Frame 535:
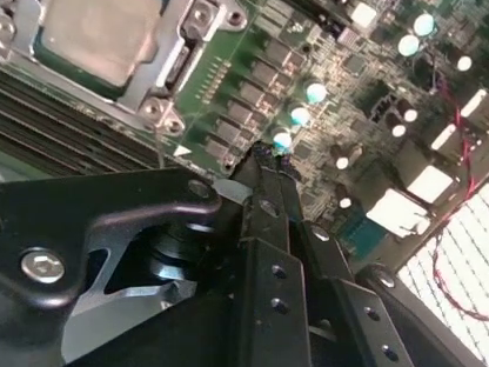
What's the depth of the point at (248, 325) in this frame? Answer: 73 millimeters
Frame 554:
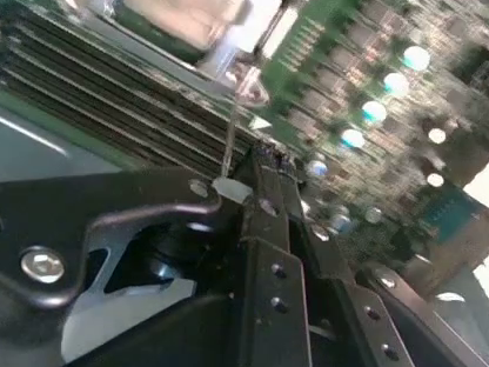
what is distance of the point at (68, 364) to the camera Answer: 61 millimeters
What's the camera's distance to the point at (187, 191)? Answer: 107 millimeters
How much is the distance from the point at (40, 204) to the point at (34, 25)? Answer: 136 millimeters
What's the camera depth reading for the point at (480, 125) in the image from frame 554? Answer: 208 millimeters
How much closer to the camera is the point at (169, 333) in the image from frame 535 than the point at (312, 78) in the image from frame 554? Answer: 126 millimeters
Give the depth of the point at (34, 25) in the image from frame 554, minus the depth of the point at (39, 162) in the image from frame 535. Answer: -39 millimeters
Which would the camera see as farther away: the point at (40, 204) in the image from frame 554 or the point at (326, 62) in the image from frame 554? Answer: the point at (326, 62) in the image from frame 554
